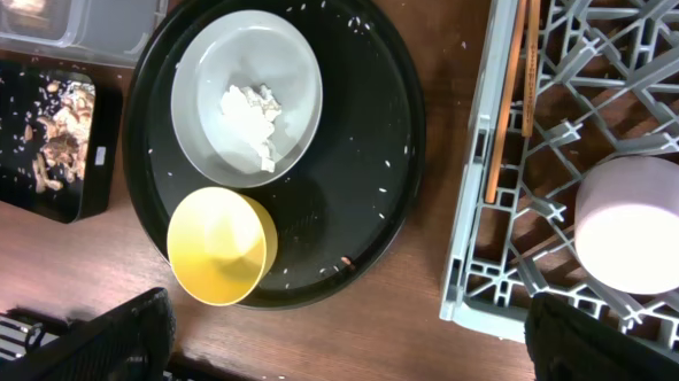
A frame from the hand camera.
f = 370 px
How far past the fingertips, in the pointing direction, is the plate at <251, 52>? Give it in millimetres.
Roughly 359 mm ahead of the tips.
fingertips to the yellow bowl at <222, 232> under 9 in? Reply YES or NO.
NO
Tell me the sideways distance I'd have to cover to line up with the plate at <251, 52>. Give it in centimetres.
Looks like 11.0 cm left.
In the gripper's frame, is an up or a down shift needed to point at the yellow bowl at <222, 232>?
It's down.
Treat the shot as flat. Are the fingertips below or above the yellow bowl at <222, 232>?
The fingertips appear below the yellow bowl at <222, 232> in the shot.
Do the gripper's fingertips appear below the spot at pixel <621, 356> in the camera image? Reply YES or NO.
NO.
